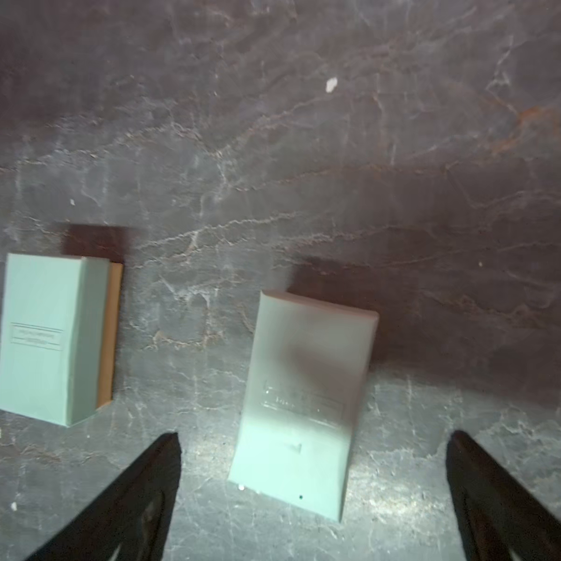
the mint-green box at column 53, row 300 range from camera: 16.0 centimetres
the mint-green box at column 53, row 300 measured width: 5.2 centimetres
